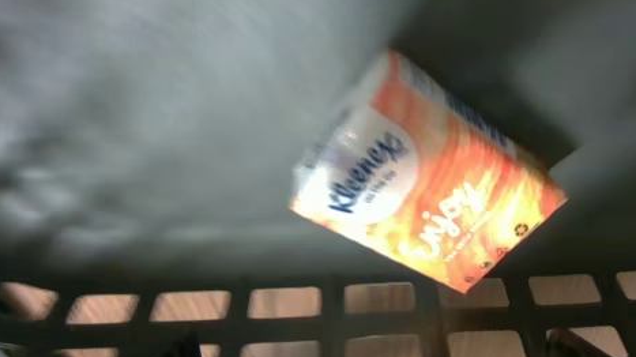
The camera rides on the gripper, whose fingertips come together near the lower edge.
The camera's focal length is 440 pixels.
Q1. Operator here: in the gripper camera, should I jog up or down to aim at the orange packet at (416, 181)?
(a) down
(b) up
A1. (b)

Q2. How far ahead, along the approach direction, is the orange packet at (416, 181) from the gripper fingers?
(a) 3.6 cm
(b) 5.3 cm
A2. (a)

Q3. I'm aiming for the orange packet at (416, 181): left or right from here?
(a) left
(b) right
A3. (b)

